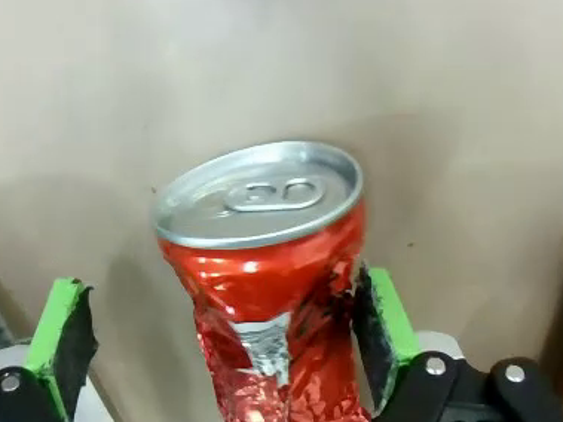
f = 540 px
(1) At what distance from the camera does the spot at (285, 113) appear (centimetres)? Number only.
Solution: 15.0
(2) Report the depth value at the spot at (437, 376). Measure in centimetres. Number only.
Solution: 10.2
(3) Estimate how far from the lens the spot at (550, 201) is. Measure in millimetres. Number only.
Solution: 158
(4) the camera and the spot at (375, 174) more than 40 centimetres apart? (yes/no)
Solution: No.
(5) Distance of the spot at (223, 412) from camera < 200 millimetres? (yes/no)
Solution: Yes.
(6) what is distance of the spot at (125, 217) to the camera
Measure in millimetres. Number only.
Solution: 165
